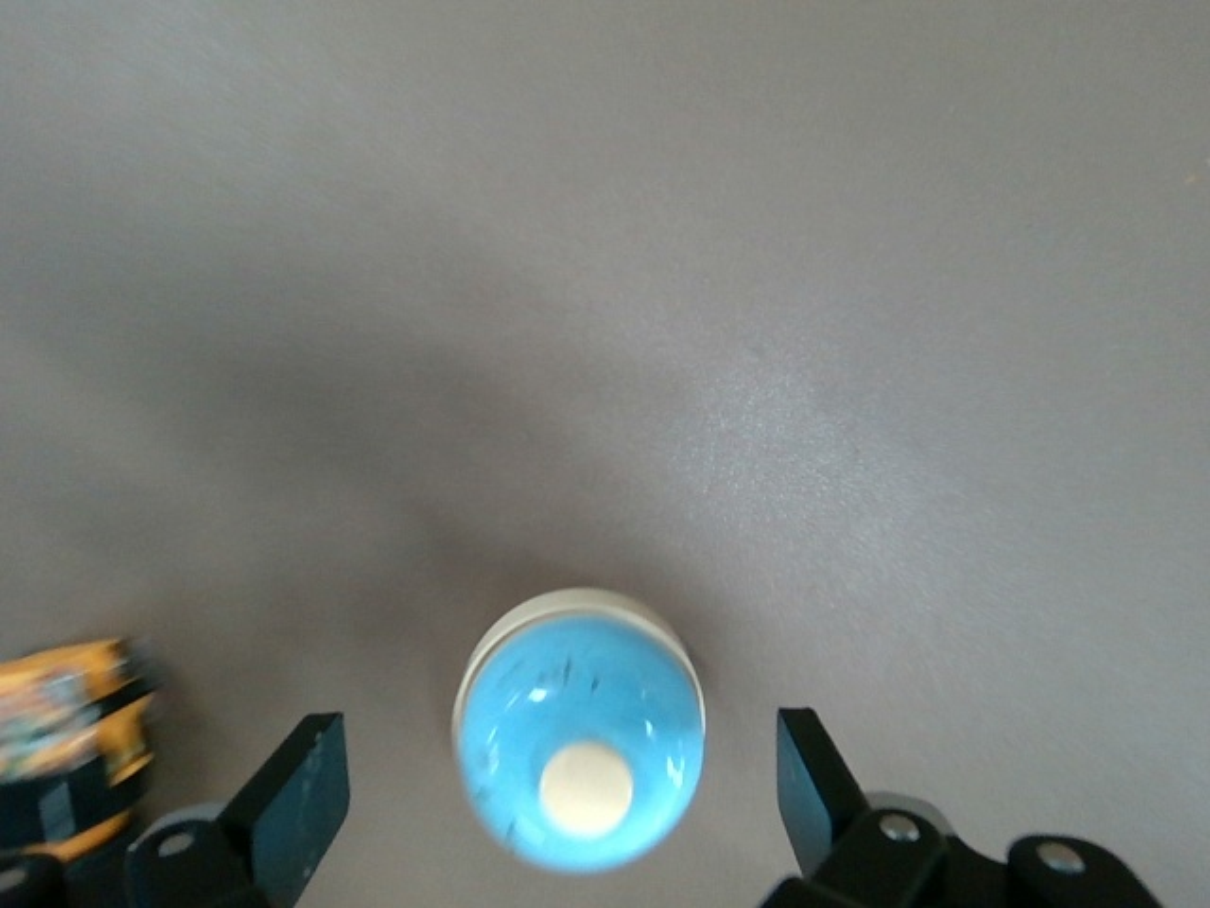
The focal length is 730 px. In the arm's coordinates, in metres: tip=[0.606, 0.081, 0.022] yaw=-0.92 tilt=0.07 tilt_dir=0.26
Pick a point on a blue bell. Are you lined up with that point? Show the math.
Blue bell: pixel (577, 731)
Going straight down, the gripper lands at: (561, 723)
Error right in the image ≈ 0.003 m
Error up in the image ≈ 0.001 m
Image right, in the arm's axes = (cos(yaw), sin(yaw)) = (cos(-0.92), sin(-0.92)) = (0.606, -0.796)
Image up, in the arm's axes = (-sin(yaw), cos(yaw)) = (0.796, 0.606)
Move = error right * image right + error up * image up = 0.003 * (0.606, -0.796) + 0.001 * (0.796, 0.606) = (0.003, -0.002) m
New position = tip + move = (0.606, 0.081) + (0.003, -0.002) = (0.609, 0.079) m
Distance to move = sqrt(0.003^2 + (-0.002)^2) = 0.004 m
Lined up (within 0.02 m)? 0.004 < 0.02, so yes
